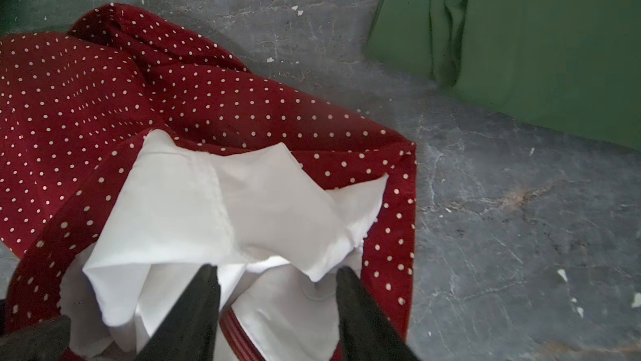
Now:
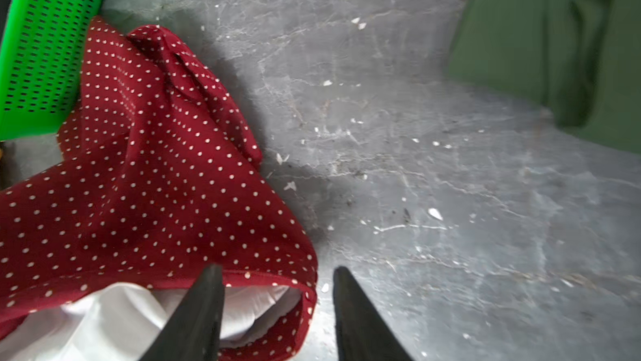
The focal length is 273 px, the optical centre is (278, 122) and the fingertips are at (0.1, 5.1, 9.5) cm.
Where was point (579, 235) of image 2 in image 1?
[454, 174]
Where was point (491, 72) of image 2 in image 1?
[397, 53]
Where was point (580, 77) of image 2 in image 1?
[452, 57]
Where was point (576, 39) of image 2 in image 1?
[448, 32]
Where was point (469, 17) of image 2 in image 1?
[380, 12]
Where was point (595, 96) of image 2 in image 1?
[461, 67]
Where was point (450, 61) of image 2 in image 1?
[368, 45]
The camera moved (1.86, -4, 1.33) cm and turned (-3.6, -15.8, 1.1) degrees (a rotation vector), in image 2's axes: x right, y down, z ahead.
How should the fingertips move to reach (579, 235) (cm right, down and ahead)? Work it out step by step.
Match in image 1: (454, 174)
Lens distortion: small
Without the rotation = (454, 174) rotated by (3.6, 15.8, -1.1) degrees = (586, 163)
Disparity in y = 163 - 235 = -72 px
Pixels from centre = 163 - 122 = 41 px
Depth = (focal length · move down - pixels from centre · move ahead) / disparity = (273 · (-4) - 41 · 1.33) / (-72) = (-1092 - 54.53) / (-72) = -1146.53 / (-72) = 15.9 cm
Right of the camera ≈ 17.6 cm
Down from the camera ≈ 6.1 cm
Offset = (right, down, depth) - fingertips = (17.6, 6.1, 15.9) - (0.1, 5.1, 9.5) = (17.5, 1.0, 6.4) cm
If I closed now, would that point be between the fingertips? no
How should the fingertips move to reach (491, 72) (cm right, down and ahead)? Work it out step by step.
Match in image 1: (397, 53)
Lens distortion: small
Without the rotation = (397, 53) rotated by (3.6, 15.8, -1.1) degrees = (504, 16)
Disparity in y = 16 - 72 = -56 px
Pixels from centre = 16 - 122 = -106 px
Depth = (focal length · move down - pixels from centre · move ahead) / disparity = (273 · (-4) - (-106) · 1.33) / (-56) = (-1092 - (-140.98)) / (-56) = -951.02 / (-56) = 17.0 cm
Right of the camera ≈ 13.3 cm
Down from the camera ≈ -2.8 cm
Offset = (right, down, depth) - fingertips = (13.3, -2.8, 17.0) - (0.1, 5.1, 9.5) = (13.2, -7.9, 7.5) cm
If I closed now, would that point be between the fingertips? no
